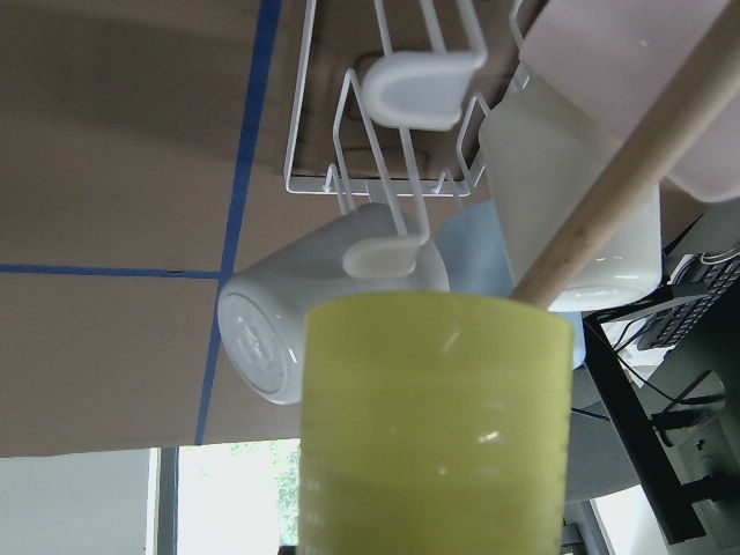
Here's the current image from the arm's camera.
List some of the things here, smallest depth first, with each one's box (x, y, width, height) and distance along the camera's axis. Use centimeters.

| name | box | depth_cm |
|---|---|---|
| wooden stick | [512, 0, 228, 308] | 11.4 |
| white wire dish rack | [284, 0, 205, 278] | 12.3 |
| white mug | [217, 204, 232, 200] | 20.0 |
| white mug | [479, 79, 182, 233] | 20.9 |
| light blue cup | [436, 200, 149, 168] | 26.9 |
| black keyboard | [637, 256, 103, 94] | 89.3 |

